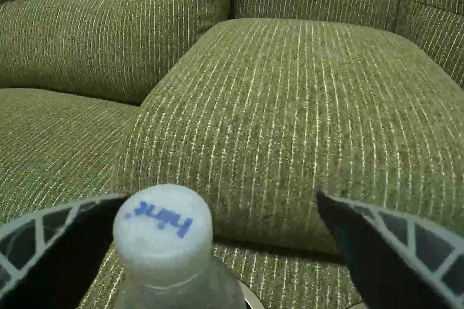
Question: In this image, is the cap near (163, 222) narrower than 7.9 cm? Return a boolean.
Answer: True

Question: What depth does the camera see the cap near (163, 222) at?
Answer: Around 9.7 cm.

